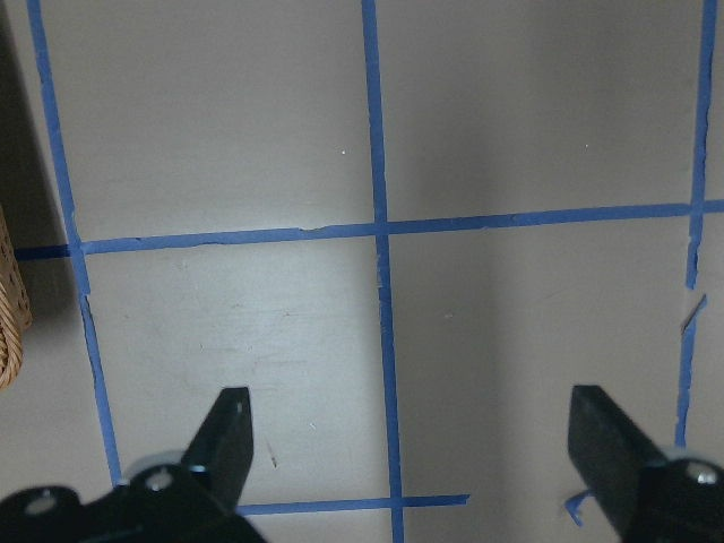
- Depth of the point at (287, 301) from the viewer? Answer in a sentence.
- Seen from the camera, the point at (287, 301) lies at a depth of 41.4 centimeters.
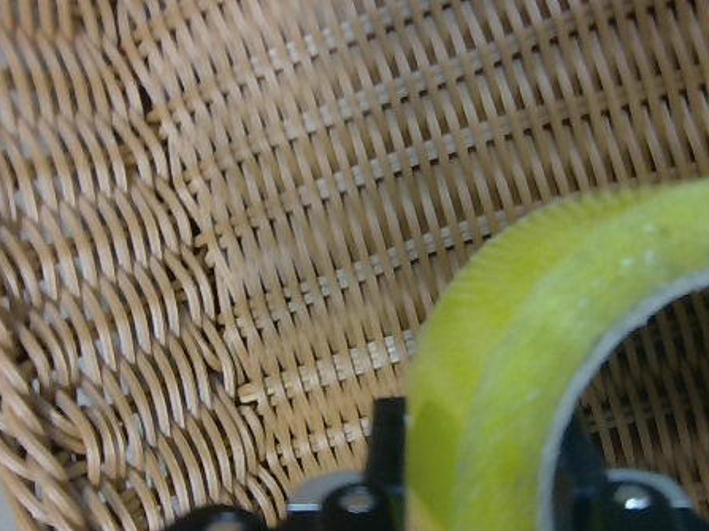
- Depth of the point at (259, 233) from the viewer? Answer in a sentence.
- Seen from the camera, the point at (259, 233) lies at a depth of 22.4 centimeters.
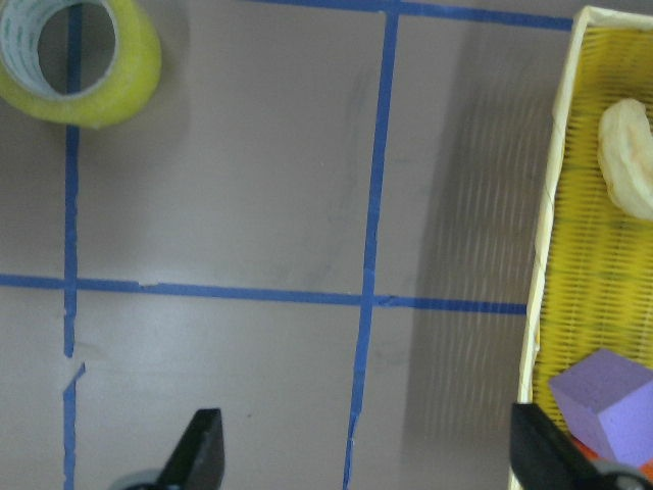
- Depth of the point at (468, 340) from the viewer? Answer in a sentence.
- Seen from the camera, the point at (468, 340) lies at a depth of 40.8 centimeters.
